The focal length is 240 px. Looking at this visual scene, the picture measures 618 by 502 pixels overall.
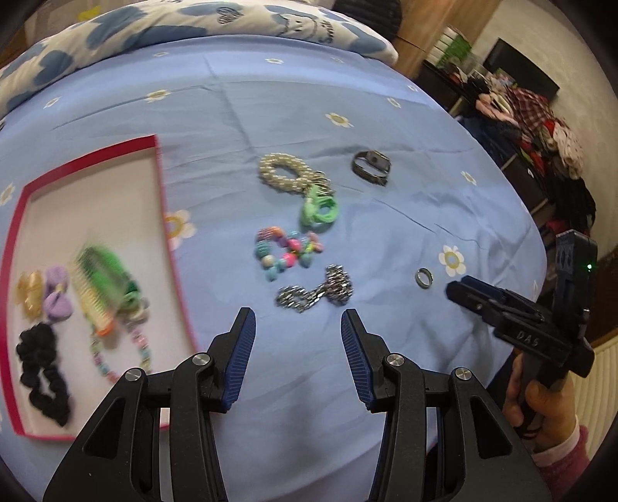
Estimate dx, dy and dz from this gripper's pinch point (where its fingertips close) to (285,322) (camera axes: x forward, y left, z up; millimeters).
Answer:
(51, 10, -19)

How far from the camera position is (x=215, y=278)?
185 mm

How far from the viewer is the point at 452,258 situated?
26.6 cm

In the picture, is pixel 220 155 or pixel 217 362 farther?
pixel 220 155

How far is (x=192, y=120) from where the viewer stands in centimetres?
27.8

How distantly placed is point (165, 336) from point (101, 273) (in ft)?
0.253

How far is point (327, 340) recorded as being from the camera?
0.181m

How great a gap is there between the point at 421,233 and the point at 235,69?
1.629ft

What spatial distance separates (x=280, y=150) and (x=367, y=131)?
19.9 centimetres

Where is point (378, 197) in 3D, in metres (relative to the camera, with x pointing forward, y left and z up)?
(0.291, -0.104, 0.073)

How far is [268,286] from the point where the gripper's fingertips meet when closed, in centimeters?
6.8

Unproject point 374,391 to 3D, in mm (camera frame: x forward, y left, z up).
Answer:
(65, -25, -44)

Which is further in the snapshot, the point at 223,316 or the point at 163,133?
the point at 163,133

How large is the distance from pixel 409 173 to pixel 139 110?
1.497ft

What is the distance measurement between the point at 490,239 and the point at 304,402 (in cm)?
37.7

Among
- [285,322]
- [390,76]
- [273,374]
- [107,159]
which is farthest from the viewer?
[390,76]

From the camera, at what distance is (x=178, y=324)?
15.6 cm

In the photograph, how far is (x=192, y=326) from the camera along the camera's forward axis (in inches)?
6.28

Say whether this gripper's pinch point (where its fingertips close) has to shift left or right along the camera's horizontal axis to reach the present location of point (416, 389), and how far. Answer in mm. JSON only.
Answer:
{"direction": "right", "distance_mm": 38}

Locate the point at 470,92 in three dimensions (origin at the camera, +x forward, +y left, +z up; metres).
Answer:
(1.121, -1.302, 1.219)

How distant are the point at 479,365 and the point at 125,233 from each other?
404mm

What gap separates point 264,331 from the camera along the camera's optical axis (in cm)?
17.3

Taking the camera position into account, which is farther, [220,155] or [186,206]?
[220,155]

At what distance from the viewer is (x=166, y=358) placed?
0.141 m

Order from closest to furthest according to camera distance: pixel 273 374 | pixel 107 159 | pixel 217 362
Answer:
pixel 217 362, pixel 273 374, pixel 107 159

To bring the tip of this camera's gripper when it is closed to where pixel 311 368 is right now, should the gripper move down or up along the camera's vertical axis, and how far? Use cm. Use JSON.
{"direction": "down", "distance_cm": 5.1}

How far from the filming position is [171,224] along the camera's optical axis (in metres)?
0.197
